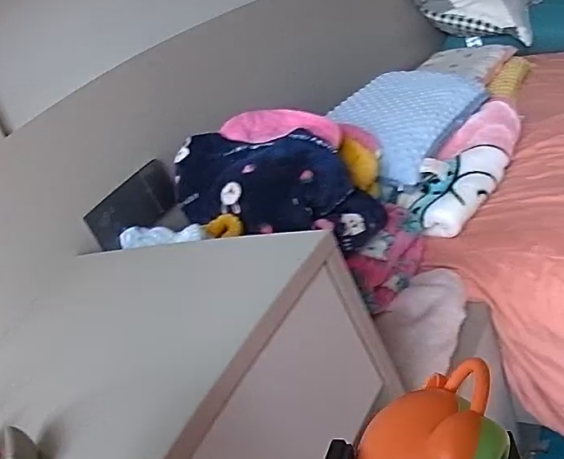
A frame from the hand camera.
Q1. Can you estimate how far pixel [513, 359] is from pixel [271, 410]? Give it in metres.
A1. Approximately 0.529 metres.

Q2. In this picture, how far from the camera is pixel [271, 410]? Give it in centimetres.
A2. I'd say 35.1 centimetres.

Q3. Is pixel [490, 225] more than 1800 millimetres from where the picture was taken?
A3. no

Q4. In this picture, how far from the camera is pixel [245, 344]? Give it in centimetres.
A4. It's 33.8 centimetres away.

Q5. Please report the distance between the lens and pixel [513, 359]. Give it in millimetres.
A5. About 720 millimetres from the camera.

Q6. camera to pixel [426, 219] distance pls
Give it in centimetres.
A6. About 79.5 centimetres from the camera.

